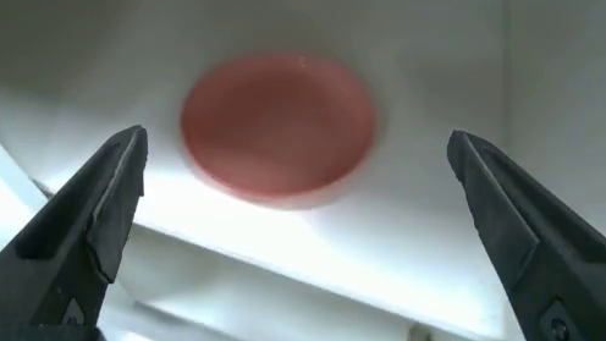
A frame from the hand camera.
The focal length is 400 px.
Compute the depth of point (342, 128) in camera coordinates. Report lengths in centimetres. 35.3 centimetres or so.
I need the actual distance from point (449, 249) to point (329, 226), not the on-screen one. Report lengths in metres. Best guess: 0.090 metres.
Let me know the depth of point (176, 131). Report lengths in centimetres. It's about 36.5 centimetres away.
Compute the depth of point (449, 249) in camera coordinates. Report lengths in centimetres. The camera is 30.8 centimetres from point (449, 249).
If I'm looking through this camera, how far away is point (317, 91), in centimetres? Looks like 36.6 centimetres.
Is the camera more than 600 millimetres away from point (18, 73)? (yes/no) No.
